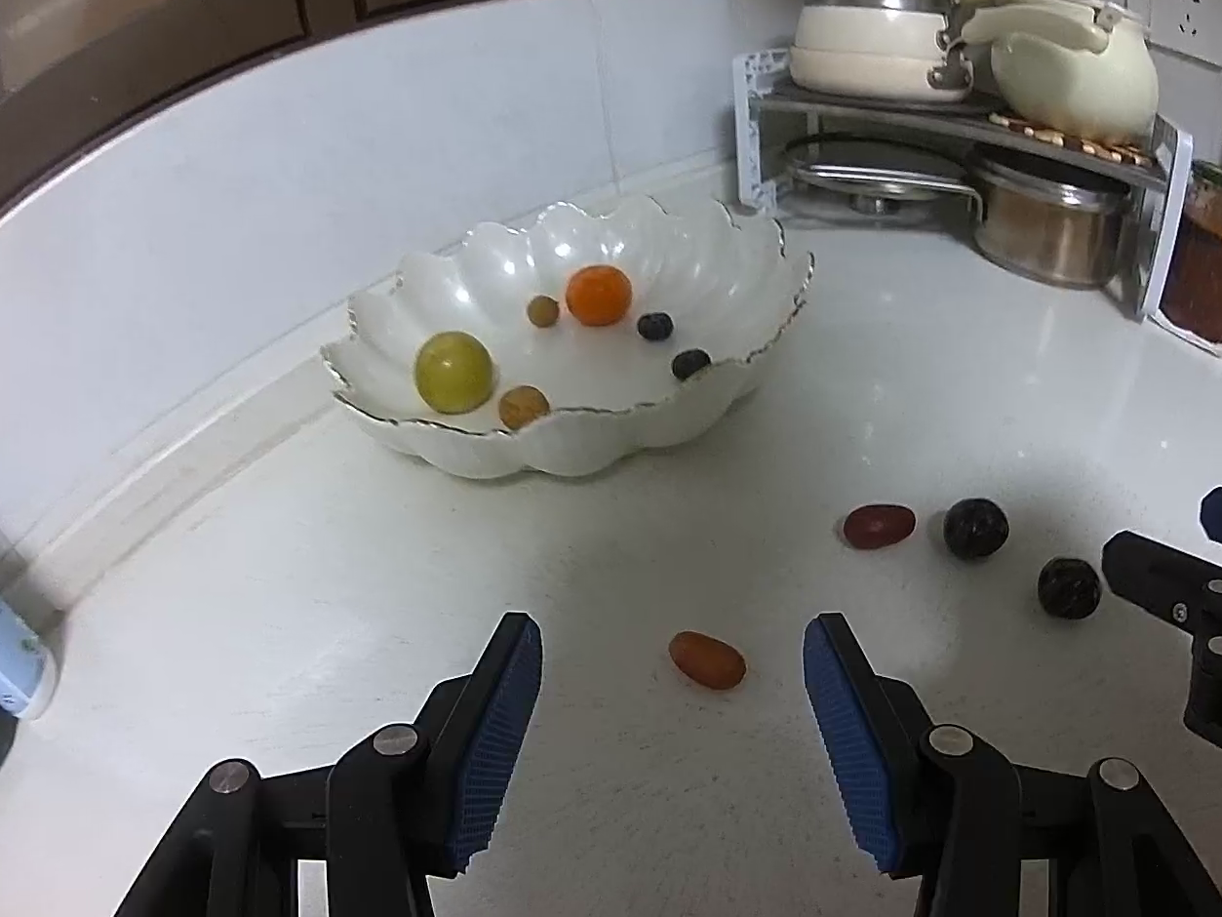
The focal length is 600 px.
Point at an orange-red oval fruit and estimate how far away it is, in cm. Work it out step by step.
Location: (706, 659)
Edge pixels: (669, 643), (742, 679)
Apparent size = sqrt((742 - 669)**2 + (679 - 643)**2) = 81 px
True size ~ 3.0 cm
Depth = focal length * true size / apparent size = 600 * 3.0 / 81 = 22.2 cm
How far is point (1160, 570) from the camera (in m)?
0.115
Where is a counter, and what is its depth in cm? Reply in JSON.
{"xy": [290, 591], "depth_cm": 25.9}
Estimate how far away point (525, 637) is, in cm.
10.6
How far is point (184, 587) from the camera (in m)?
0.263
